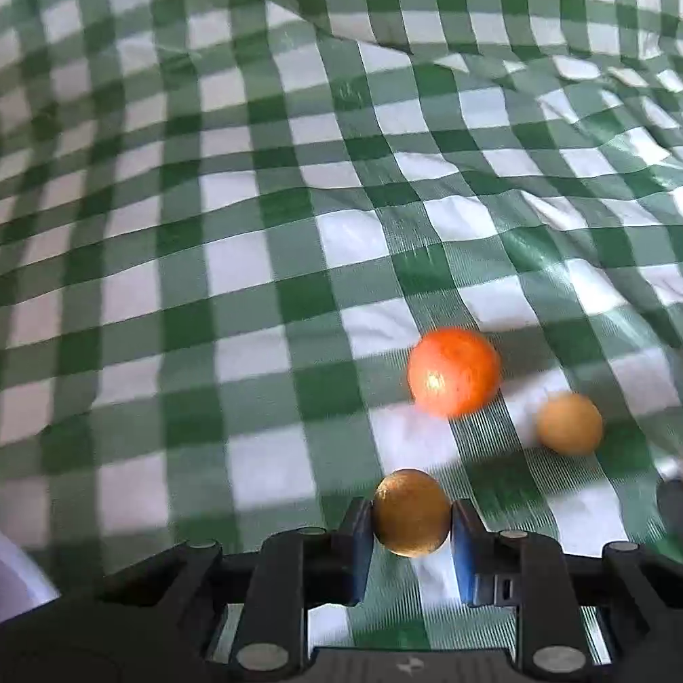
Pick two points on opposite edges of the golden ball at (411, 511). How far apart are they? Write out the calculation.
Real span ≈ 2.6 cm
Endpoints: (411, 469), (411, 557)
Span in pixels = 557 − 469 = 88 px
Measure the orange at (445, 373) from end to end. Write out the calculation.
Real span ≈ 3.7 cm
Endpoints: (407, 373), (500, 373)
Span in pixels = 500 − 407 = 93 px
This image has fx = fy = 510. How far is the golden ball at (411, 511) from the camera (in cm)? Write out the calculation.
Distance = focal length × real span ÷ span in pixels = 510 × 2.6 ÷ 88 = 15.1 cm
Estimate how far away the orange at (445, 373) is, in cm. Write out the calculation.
Distance = focal length × real span ÷ span in pixels = 510 × 3.7 ÷ 93 = 20.3 cm
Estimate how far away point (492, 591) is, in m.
0.102
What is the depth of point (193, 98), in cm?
29.6
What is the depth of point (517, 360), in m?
0.228
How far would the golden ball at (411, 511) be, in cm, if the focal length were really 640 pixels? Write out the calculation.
Distance = focal length × real span ÷ span in pixels = 640 × 2.6 ÷ 88 = 18.9 cm
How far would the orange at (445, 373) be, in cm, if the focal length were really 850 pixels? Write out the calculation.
Distance = focal length × real span ÷ span in pixels = 850 × 3.7 ÷ 93 = 33.8 cm
